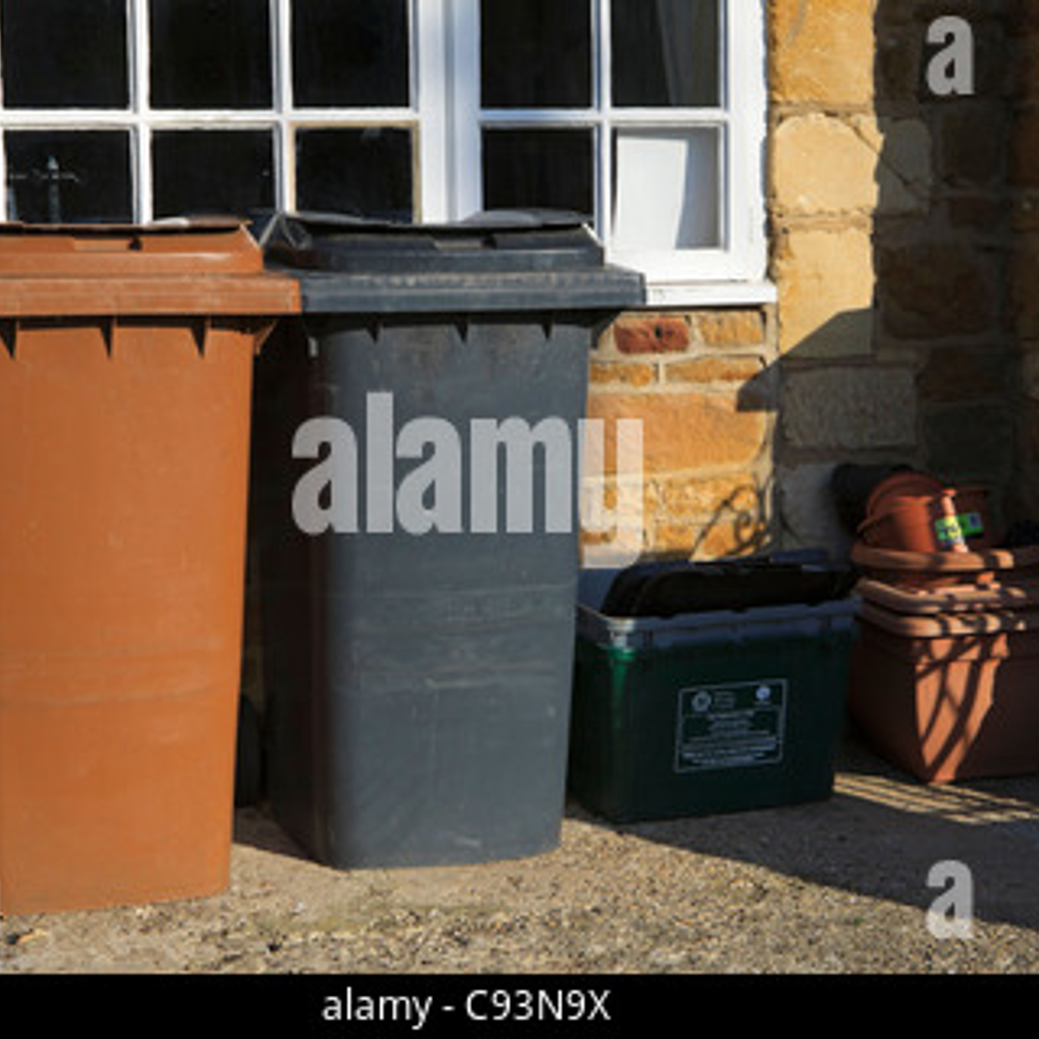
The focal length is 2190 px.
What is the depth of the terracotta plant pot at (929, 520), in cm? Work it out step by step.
Endpoints: (857, 529), (986, 525)
Actual size ≈ 33.3 cm
Size in pixels = √((986 − 857)² + (529 − 525)²) = 129 px
Depth = focal length × actual size / size in pixels = 2190 × 33.3 / 129 = 565.3 cm
